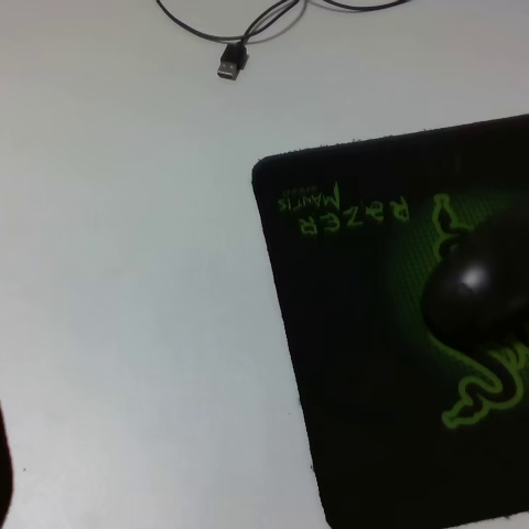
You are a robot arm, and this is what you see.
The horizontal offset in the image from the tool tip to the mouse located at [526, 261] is 0.141 m right.
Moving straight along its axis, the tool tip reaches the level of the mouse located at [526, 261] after 0.232 m.
